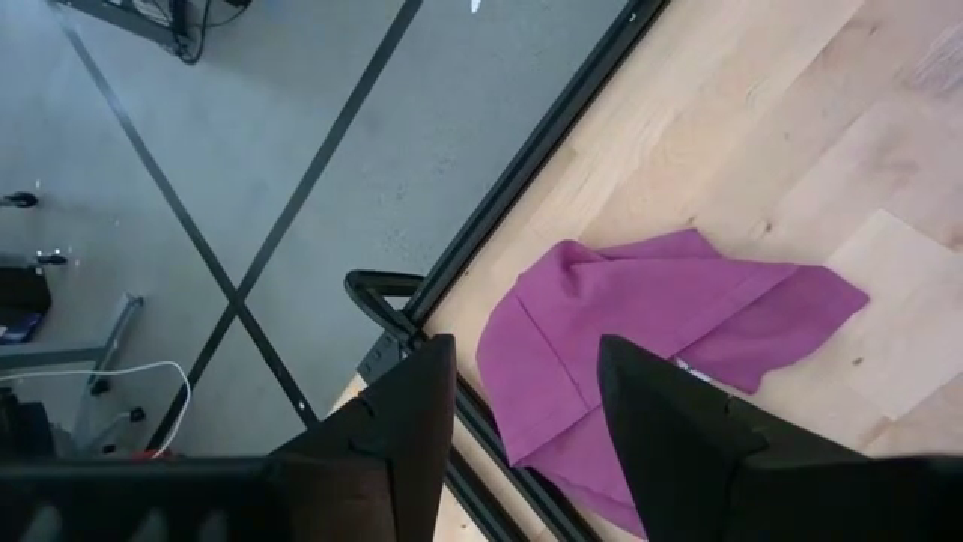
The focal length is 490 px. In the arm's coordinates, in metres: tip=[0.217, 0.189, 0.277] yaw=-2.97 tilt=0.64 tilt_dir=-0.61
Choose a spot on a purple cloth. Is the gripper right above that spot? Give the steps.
Purple cloth: at (730, 315)
Spot straight below the gripper: (679, 331)
Error right in the image ~ 0.033 m
Error up in the image ~ 0.010 m
Image right, in the arm's axes = (cos(yaw), sin(yaw)) = (cos(-2.97), sin(-2.97)) = (-0.985, -0.171)
Image up, in the arm's axes = (-sin(yaw), cos(yaw)) = (0.171, -0.985)
Move = error right * image right + error up * image up = 0.033 * (-0.985, -0.171) + 0.010 * (0.171, -0.985) = (-0.031, -0.015) m
Target = tip + move = (0.217, 0.189) + (-0.031, -0.015) = (0.186, 0.174) m
Length of the move = sqrt((-0.031)**2 + (-0.015)**2) = 0.034 m
Lined up (within 0.02 m)? 0.034 >= 0.02, so no
